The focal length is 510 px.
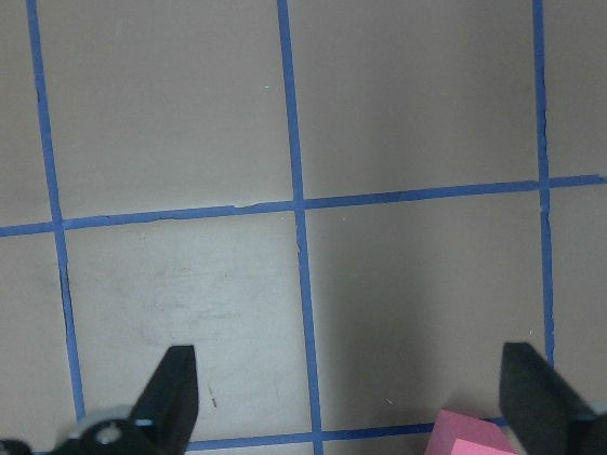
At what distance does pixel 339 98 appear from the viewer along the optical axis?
48.2 cm

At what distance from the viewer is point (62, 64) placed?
1.589 ft

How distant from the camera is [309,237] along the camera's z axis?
1.620 feet

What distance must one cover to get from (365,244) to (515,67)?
220 millimetres

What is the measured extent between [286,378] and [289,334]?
0.05 metres

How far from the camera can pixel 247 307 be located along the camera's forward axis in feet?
1.64

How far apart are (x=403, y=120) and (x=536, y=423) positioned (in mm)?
394

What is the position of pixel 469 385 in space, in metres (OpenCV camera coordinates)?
(0.166, 0.158, 0.503)

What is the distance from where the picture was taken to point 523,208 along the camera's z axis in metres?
0.49

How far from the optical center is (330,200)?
49.0 centimetres

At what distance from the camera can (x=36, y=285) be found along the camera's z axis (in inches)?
19.79

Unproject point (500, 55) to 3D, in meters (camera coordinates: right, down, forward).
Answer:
(0.186, -0.163, 0.476)

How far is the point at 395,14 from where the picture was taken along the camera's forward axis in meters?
0.47

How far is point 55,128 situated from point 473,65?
40.3cm

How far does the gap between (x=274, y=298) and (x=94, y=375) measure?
0.647 feet

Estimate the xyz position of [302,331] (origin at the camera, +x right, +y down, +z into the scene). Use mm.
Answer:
(-1, 103, 502)

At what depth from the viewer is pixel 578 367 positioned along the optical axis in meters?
0.50

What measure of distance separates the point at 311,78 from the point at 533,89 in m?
0.21
